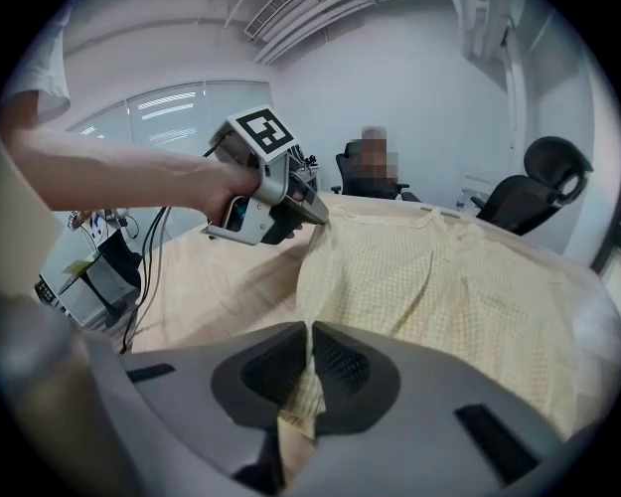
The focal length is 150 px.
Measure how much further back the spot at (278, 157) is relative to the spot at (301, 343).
5.2 cm
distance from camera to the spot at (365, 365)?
5.8 cm
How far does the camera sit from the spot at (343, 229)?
31.5 cm
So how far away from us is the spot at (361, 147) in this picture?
125.8 cm
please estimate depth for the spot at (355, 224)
33.2 cm
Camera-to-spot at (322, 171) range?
201.7 cm
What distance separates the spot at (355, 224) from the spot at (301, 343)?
28.7 cm
